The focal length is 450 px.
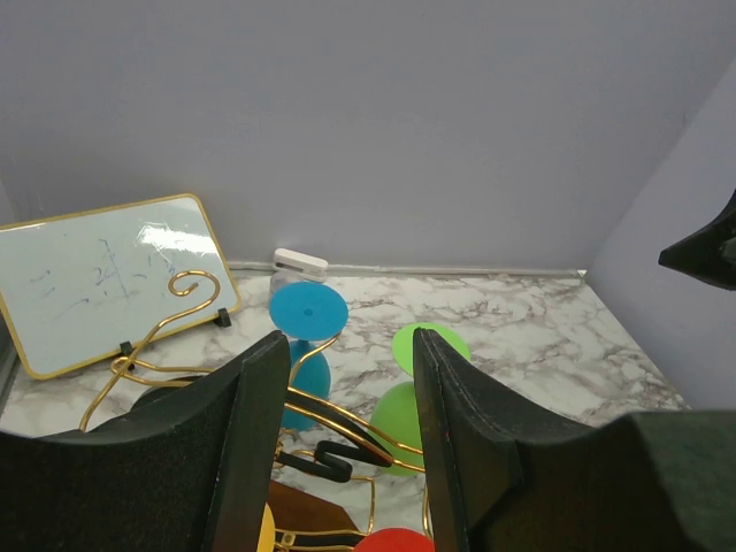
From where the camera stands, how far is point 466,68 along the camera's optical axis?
28.04 inches

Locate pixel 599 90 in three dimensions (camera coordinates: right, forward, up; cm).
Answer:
(40.6, 79.6, 34.2)

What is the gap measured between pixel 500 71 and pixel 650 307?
2.014 feet

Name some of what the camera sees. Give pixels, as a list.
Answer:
- blue wine glass (305,313)

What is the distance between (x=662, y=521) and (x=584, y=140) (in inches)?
38.06

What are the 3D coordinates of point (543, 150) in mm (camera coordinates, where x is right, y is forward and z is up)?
(327, 857, 252)

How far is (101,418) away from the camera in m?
0.57

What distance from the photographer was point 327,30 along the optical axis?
0.63 metres

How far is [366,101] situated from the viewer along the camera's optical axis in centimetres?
71.2

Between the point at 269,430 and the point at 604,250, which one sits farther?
the point at 604,250

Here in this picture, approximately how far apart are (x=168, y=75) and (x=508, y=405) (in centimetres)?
69.1

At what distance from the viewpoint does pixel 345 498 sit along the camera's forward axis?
57.4 centimetres

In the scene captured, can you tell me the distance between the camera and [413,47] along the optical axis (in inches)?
26.45

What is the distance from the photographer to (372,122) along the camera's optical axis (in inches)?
29.00

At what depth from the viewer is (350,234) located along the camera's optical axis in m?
0.88

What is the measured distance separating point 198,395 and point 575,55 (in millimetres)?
849

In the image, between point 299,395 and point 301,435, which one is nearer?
point 299,395

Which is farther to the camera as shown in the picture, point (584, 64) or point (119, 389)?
point (584, 64)
